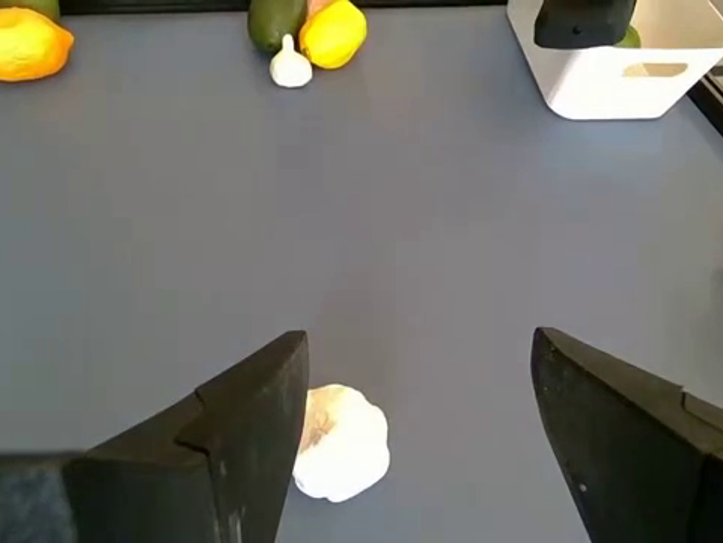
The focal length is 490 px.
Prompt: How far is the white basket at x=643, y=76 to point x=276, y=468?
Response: 48.5 centimeters

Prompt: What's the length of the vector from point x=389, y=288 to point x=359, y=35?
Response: 25.2 centimeters

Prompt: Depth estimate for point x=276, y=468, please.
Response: 8.2 centimeters

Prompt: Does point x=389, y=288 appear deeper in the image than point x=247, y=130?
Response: no

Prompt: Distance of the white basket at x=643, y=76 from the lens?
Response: 43.1 centimeters

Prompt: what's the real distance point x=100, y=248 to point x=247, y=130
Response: 15.0 centimeters

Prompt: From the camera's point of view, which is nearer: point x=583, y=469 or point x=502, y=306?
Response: point x=583, y=469

